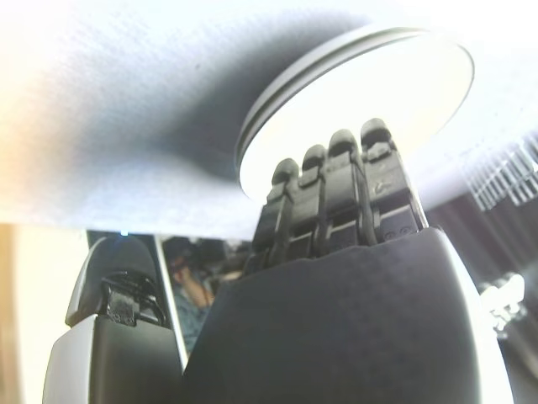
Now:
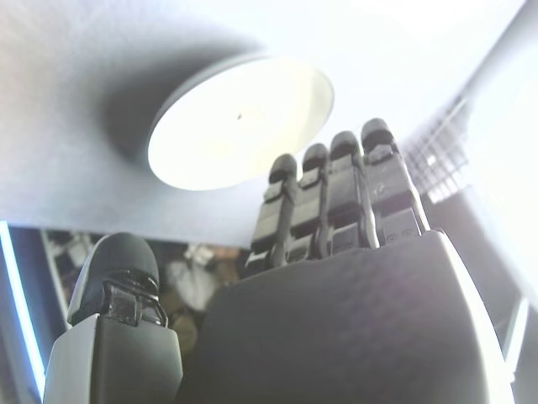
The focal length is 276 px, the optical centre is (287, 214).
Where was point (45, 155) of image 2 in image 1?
[142, 169]
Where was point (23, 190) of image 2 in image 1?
[126, 203]
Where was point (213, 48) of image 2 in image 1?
[310, 30]
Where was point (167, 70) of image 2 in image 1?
[256, 66]
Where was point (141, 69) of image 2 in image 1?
[228, 68]
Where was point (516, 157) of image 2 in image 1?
out of view
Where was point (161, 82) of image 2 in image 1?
[250, 82]
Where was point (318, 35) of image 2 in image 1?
out of view
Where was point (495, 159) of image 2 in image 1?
out of view
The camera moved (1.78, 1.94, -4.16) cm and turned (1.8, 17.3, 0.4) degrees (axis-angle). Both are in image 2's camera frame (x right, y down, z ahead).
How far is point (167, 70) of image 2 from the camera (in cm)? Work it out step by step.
Match in image 1: (256, 66)
Lens distortion: small
With the camera's turn undone = (256, 66) rotated by (-1.8, -17.3, -0.4) degrees = (166, 66)
Shift in y = 66 - 70 = -4 px, too small to triangulate
Depth by eye ≈ 20.6 cm
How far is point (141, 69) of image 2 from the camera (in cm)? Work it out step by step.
Match in image 1: (228, 68)
Lens distortion: small
With the camera's turn undone = (228, 68) rotated by (-1.8, -17.3, -0.4) degrees = (133, 63)
Shift in x = 133 - 141 = -8 px, too small to triangulate
Depth by eye ≈ 19.6 cm
